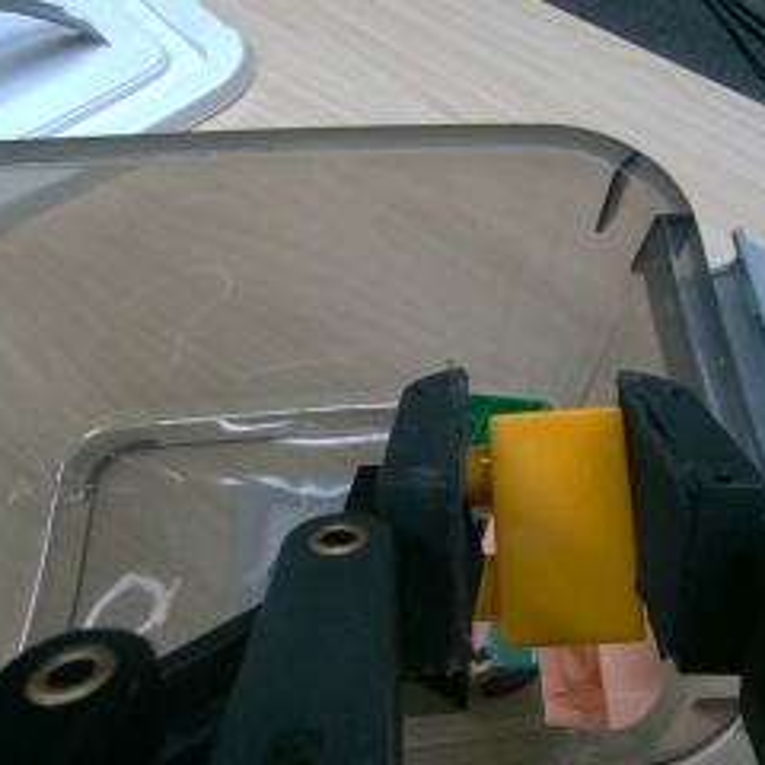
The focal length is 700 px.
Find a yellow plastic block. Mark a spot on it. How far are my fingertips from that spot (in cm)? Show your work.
Where the fingertips would meet: at (538, 422), depth ≈ 11.2 cm
Yellow plastic block: at (556, 451), depth ≈ 9.5 cm
Forward = object depth − fingertip depth = 9.5 − 11.2 = -1.7 cm
Right of the fingertips ≈ 0.1 cm
Down from the fingertips ≈ 0.3 cm
Total distance = √(forward² + right² + down²) = √((-1.7)² + 0.1² + 0.3²) = 1.7 cm
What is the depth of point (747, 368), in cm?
16.1
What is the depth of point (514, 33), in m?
0.410
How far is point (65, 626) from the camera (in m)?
0.244
